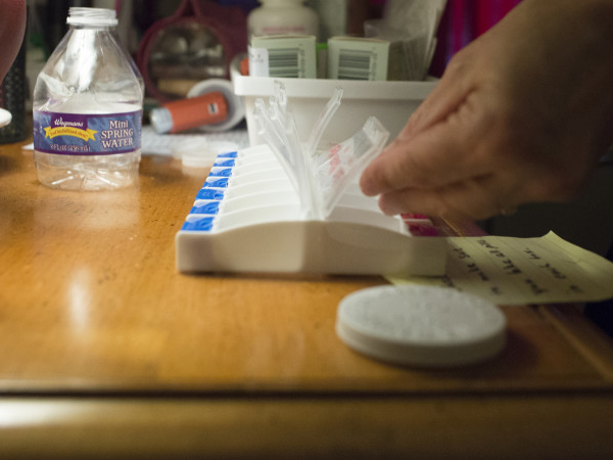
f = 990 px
the medication box seen at <349, 109> camera range - 27.4 inches.
the spot at <457, 129> vs the spot at <168, 58> closest - The spot at <457, 129>.
camera proximity the round white pill container lid vs the handwritten note - The round white pill container lid.
lens-to-weekly pill dispenser distance - 19.2 inches.
the spot at <457, 129> to the round white pill container lid seen at <422, 326> dist - 3.6 inches.
the spot at <499, 204> camera range - 18.1 inches.
